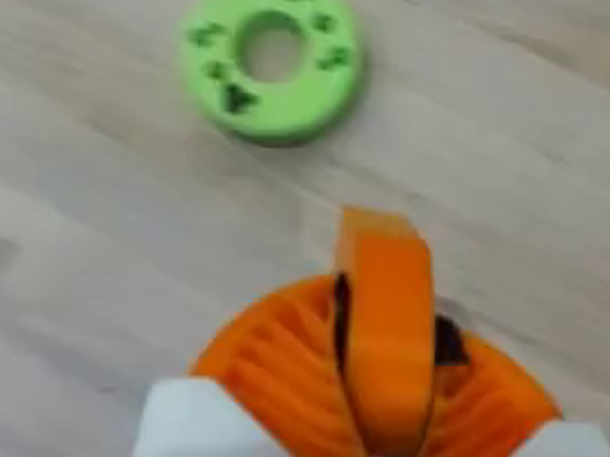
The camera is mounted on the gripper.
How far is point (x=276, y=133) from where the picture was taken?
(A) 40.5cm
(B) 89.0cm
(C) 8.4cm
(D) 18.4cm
A
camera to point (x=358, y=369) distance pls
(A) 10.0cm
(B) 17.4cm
B
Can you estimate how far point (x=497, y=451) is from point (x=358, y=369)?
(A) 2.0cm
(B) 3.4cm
B
